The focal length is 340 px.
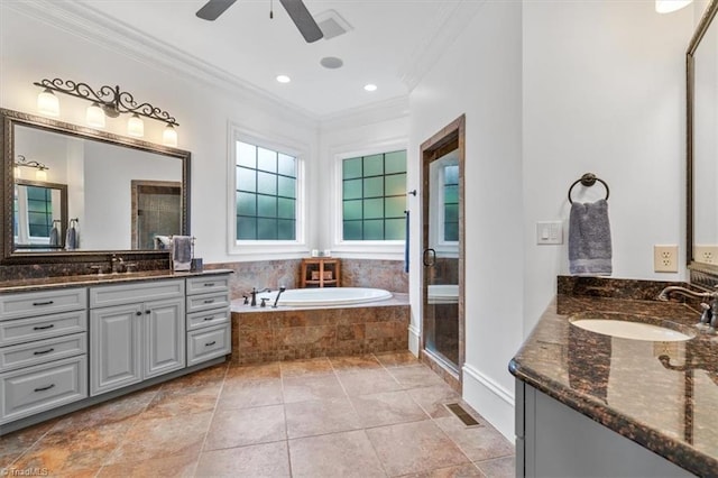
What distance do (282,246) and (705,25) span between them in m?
3.93

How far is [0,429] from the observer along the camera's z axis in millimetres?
1943

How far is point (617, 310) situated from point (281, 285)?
11.5 feet

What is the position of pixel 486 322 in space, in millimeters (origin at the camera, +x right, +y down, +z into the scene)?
(798, 524, 2119)

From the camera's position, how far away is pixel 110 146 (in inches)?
111

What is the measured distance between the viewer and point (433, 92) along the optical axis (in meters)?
2.88

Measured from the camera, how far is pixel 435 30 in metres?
2.65

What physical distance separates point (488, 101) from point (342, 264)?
2.95 metres

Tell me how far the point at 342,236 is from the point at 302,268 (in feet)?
2.34

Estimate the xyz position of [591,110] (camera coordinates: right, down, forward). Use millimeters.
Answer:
(1158, -639, 1683)

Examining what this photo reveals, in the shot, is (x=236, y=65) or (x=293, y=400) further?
(x=236, y=65)

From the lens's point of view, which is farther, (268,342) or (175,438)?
(268,342)

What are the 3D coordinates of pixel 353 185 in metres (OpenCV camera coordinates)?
(-0.07, -0.73, 4.63)

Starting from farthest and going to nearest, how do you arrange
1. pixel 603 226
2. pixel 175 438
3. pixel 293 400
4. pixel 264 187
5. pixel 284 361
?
pixel 264 187, pixel 284 361, pixel 293 400, pixel 175 438, pixel 603 226

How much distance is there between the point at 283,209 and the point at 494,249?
311 cm

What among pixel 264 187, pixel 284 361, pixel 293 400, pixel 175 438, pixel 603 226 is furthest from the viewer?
pixel 264 187

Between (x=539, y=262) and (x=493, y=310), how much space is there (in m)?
0.46

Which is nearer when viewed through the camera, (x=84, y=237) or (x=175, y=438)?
(x=175, y=438)

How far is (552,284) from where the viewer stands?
1.73 m

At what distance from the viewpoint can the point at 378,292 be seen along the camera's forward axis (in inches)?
155

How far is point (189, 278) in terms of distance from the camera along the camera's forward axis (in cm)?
282

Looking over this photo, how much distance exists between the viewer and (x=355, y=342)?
3318 mm

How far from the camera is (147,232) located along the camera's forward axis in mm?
3014
